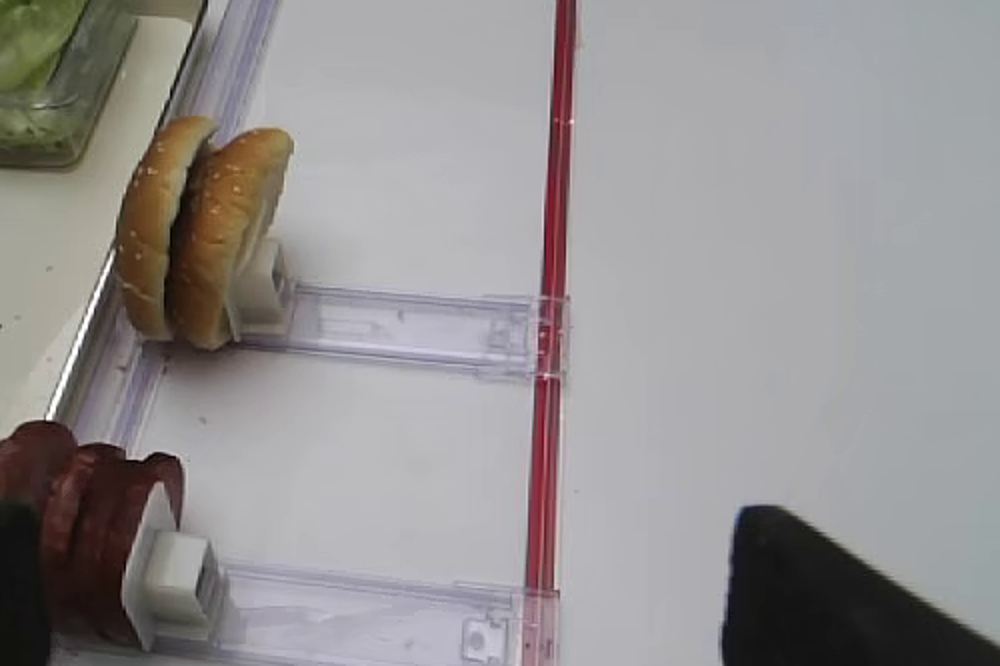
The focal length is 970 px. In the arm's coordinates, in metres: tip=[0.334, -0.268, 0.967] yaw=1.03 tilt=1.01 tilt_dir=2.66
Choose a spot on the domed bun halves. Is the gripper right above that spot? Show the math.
Domed bun halves: pixel (203, 233)
Spot straight below the gripper: below the picture
Error right in the picture ~ -0.078 m
Error up in the picture ~ 0.183 m
Picture right, in the arm's axes = (cos(yaw), sin(yaw)) = (cos(1.03), sin(1.03)) = (0.515, 0.857)
Picture up, in the arm's axes = (-sin(yaw), cos(yaw)) = (-0.857, 0.515)
Move = error right * picture right + error up * picture up = -0.078 * (0.515, 0.857) + 0.183 * (-0.857, 0.515) = (-0.197, 0.027) m
Target = tip + move = (0.334, -0.268) + (-0.197, 0.027) = (0.137, -0.241) m
Length of the move = sqrt((-0.197)**2 + 0.027**2) = 0.199 m
Lined up (within 0.02 m)? 0.199 >= 0.02, so no
